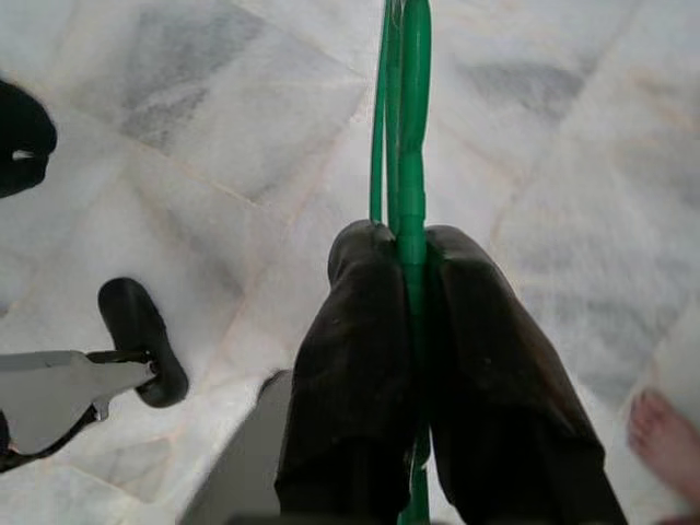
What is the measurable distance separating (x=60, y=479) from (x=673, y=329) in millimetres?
934

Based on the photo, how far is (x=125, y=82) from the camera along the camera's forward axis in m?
0.610

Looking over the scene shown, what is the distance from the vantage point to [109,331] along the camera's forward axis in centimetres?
59.7

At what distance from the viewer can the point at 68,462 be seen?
62.7 cm

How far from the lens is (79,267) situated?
0.608 metres

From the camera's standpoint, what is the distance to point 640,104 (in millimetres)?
655

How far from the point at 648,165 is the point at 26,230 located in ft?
2.954

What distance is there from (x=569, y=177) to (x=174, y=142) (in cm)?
57.3

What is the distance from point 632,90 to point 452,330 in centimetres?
76.2

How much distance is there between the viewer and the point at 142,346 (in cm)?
58.6

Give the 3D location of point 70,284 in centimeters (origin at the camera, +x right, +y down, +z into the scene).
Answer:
(-38.9, 3.6, 60.8)

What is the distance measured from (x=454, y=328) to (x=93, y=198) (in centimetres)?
66.8

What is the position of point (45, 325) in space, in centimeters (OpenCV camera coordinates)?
(-42.4, 9.2, 60.8)

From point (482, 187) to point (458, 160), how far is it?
5.3cm

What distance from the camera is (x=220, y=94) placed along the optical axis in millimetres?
619

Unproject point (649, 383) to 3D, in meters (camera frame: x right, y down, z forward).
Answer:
(0.455, 0.190, 0.671)

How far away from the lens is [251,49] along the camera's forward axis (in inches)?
24.40

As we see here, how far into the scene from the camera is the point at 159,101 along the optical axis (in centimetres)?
61.4
